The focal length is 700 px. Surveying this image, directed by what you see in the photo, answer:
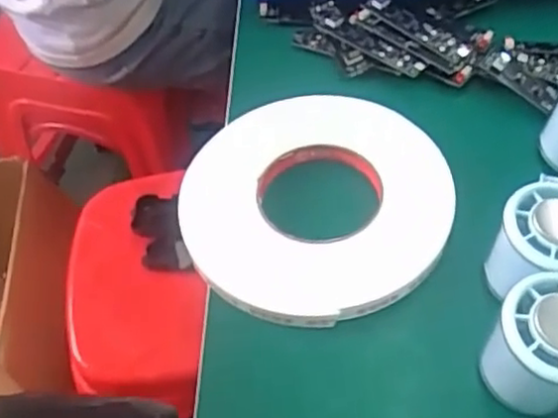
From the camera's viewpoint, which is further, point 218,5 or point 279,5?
point 218,5

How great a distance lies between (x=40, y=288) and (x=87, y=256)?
0.295 metres

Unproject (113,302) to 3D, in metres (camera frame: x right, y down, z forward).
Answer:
(-0.181, 0.103, 0.806)

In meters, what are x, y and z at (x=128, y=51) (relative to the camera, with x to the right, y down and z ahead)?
(-0.182, -0.194, 0.878)

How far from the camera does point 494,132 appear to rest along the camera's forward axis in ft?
1.623

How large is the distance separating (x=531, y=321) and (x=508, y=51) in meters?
0.269

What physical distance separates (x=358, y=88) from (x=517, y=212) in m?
0.190

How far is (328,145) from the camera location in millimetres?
476

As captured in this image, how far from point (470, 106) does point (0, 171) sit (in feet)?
2.224

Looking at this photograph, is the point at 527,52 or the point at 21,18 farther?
the point at 21,18

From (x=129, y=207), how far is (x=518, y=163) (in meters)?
0.488

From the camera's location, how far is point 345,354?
404mm

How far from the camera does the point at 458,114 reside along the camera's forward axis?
0.503 metres

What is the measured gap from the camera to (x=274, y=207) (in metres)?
0.486

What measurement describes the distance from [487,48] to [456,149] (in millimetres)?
92

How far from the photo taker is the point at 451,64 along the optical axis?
0.512m

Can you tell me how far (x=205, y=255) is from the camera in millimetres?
423

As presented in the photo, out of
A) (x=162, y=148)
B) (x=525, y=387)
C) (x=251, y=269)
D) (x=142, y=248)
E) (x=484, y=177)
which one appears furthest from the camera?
(x=162, y=148)

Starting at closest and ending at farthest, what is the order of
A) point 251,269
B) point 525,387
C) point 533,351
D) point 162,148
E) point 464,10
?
point 533,351, point 525,387, point 251,269, point 464,10, point 162,148

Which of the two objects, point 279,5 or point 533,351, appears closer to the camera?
point 533,351

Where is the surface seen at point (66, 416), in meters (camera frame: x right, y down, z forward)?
(-0.082, 0.081, 0.288)

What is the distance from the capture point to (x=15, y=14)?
33.73 inches

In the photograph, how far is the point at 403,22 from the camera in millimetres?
534
